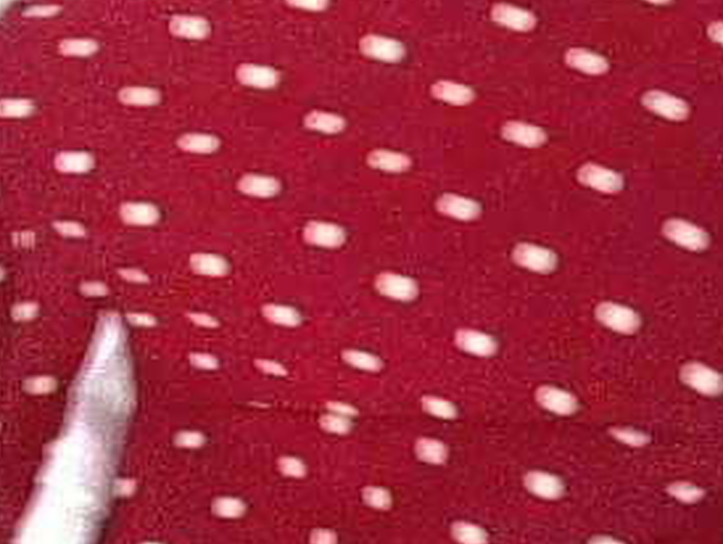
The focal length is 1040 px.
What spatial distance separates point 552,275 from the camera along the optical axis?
0.432ft

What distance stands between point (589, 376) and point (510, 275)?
1.6 cm

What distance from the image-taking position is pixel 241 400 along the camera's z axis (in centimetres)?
15.4

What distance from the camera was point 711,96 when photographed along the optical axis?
4.98 inches

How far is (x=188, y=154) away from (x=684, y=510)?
8.1cm

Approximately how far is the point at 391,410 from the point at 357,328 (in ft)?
0.041

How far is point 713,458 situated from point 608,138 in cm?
4.2

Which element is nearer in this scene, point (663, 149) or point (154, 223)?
point (663, 149)

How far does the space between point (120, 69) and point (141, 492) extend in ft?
0.203

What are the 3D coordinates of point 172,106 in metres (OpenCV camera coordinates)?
(-0.025, -0.022, 0.146)

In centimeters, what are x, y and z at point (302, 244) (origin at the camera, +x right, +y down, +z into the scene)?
(-0.8, -0.4, 14.1)

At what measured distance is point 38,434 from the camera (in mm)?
165

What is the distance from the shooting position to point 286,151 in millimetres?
142

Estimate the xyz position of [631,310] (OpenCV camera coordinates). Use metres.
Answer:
(0.034, 0.005, 0.128)

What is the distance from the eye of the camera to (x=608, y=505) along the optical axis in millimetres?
127

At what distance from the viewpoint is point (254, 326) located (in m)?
0.147

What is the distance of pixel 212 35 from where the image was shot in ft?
0.475

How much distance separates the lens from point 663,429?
0.125 metres

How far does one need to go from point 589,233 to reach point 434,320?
0.023 m
